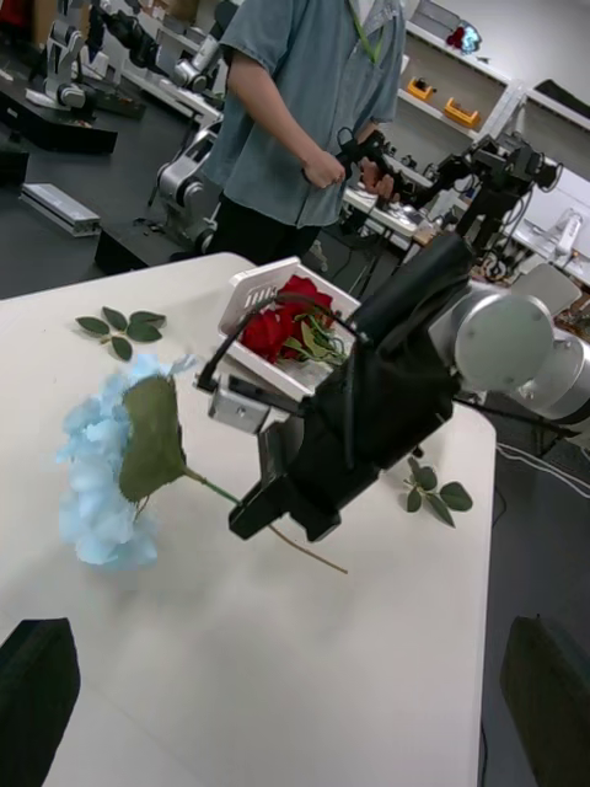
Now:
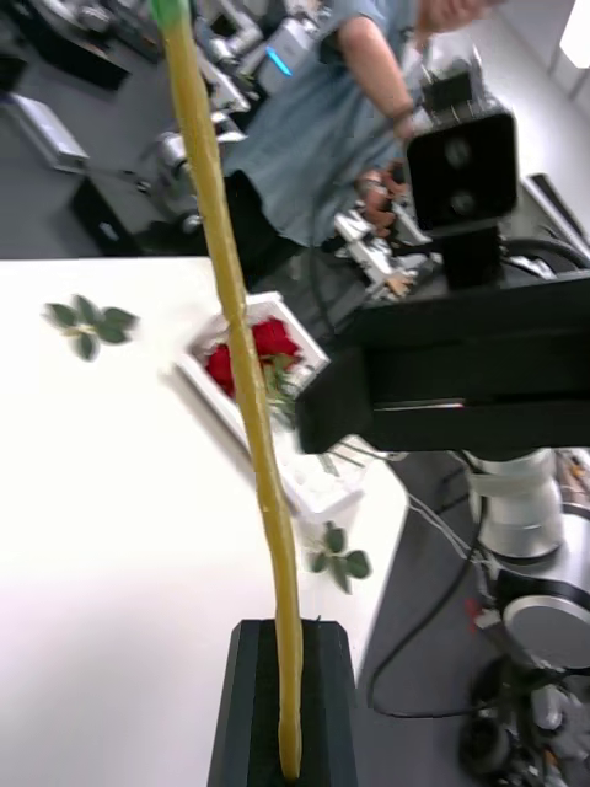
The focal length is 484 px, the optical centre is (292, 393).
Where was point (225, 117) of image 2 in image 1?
[207, 132]
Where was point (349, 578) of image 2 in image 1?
[452, 512]
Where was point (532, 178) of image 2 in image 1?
[538, 89]
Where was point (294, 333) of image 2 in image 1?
[323, 288]
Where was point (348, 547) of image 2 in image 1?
[442, 482]
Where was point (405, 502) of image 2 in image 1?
[494, 435]
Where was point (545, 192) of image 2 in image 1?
[556, 98]
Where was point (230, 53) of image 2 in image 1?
[194, 71]
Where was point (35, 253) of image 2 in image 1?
hidden
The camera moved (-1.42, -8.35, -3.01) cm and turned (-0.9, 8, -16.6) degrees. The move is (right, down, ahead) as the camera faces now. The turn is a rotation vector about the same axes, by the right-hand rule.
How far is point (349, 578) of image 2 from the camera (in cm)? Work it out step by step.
Same point in image 1: (452, 512)
Lens distortion: small
Without the rotation = (452, 512) rotated by (0.9, -8, 16.6) degrees = (343, 530)
Parallax in y = 530 - 578 = -48 px
Pixels from centre = 530 - 393 = 137 px
Depth = (focal length * move down - pixels from centre * move ahead) / parallax = (484 * (-8.35) - 137 * (-3.01)) / (-48) = (-4041.4 - (-412.37)) / (-48) = -3629.03 / (-48) = 75.6 cm
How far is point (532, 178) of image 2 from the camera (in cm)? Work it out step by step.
Same point in image 1: (538, 89)
Lens distortion: too large to triangulate
Depth by eye: about 444.0 cm
